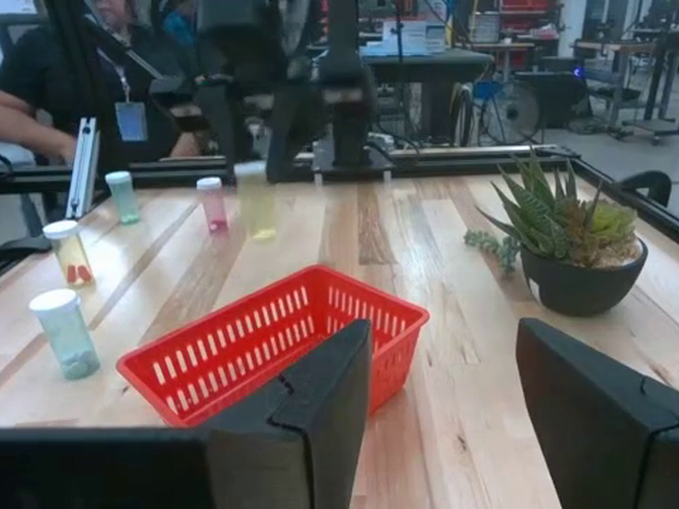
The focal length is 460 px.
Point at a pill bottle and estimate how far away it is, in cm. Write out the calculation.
Pixel: (53, 306)
Edges: (48, 292), (89, 374)
Size in the image = sqrt((89 - 48)^2 + (374 - 292)^2) = 92 px
Physical size ≈ 6.6 cm
Depth = focal length * physical size / size in the image = 460 * 6.6 / 92 = 33.0 cm
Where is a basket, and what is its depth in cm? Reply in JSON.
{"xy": [194, 372], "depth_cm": 29.0}
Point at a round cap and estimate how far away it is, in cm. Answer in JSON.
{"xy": [58, 231], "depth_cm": 41.8}
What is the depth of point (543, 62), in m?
3.565
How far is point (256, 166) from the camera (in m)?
0.363
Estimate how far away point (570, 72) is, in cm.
348.7
